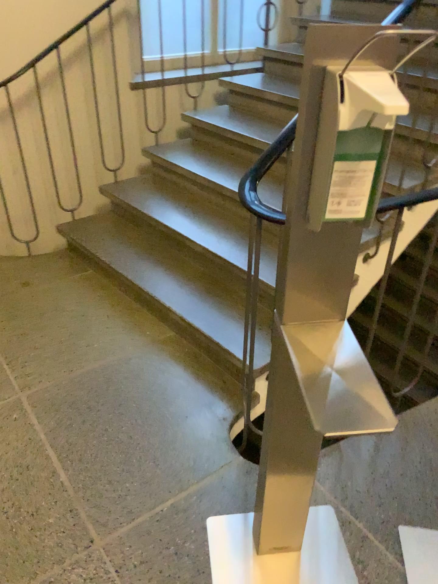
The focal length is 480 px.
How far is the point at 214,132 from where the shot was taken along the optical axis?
2967 mm

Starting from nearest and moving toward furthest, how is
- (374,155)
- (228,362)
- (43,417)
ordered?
(374,155), (43,417), (228,362)

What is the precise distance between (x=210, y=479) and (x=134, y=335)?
0.82 m

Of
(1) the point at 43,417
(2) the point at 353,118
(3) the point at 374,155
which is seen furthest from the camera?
(1) the point at 43,417

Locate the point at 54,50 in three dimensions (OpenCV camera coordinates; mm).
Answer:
(-905, -1305, 2682)

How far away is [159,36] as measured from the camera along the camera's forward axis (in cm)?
328

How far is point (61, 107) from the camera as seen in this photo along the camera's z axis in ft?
9.39

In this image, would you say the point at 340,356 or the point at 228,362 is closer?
the point at 340,356

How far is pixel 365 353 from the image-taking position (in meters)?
1.83

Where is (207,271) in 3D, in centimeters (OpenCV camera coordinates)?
(-5, -7, 241)

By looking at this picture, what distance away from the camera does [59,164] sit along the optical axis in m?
3.03

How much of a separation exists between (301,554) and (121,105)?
8.91 feet

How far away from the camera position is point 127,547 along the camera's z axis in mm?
1396

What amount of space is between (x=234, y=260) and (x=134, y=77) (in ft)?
5.19

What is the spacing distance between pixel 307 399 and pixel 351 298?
138 cm

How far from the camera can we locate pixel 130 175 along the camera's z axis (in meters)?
3.34

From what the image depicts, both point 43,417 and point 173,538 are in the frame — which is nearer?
point 173,538

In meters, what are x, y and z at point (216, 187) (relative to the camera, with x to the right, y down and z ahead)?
(-0.01, -0.54, 2.64)

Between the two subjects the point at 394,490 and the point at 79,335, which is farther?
the point at 79,335

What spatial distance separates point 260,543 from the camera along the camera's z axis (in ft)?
4.51

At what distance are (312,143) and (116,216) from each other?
7.36 feet

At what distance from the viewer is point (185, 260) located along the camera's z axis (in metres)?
2.51

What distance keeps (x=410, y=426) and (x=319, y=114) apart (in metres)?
1.45
